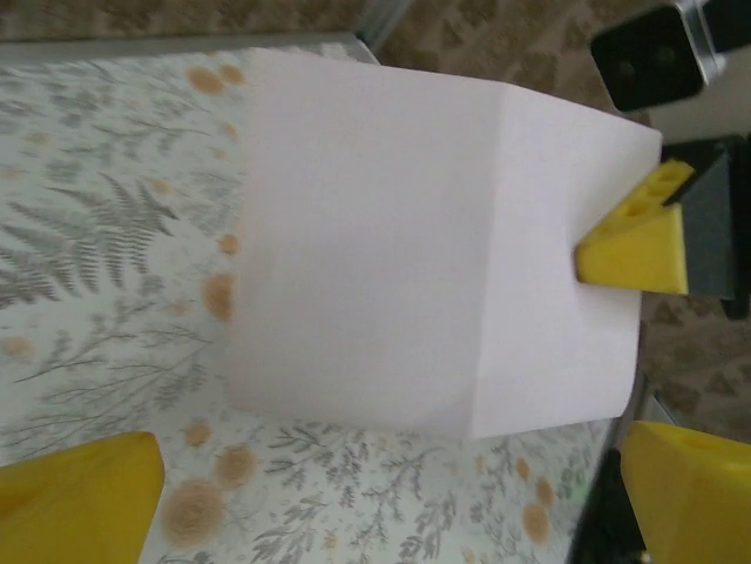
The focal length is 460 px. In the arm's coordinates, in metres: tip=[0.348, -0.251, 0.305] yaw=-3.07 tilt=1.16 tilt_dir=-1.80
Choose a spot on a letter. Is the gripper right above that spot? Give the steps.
Letter: pixel (434, 247)
Spot straight below the gripper: (142, 554)
Error right in the image ≈ 0.026 m
Error up in the image ≈ 0.070 m
Image right, in the arm's axes = (cos(yaw), sin(yaw)) = (cos(-3.07), sin(-3.07)) = (-0.997, -0.072)
Image up, in the arm's axes = (-sin(yaw), cos(yaw)) = (0.072, -0.997)
Move = error right × image right + error up × image up = 0.026 × (-0.997, -0.072) + 0.070 × (0.072, -0.997) = (-0.021, -0.072) m
Target = tip + move = (0.348, -0.251) + (-0.021, -0.072) = (0.327, -0.323) m
Distance to move = √((-0.021)² + (-0.072)²) = 0.075 m
Lined up (within 0.02 m)? 0.075 ≥ 0.02, so no
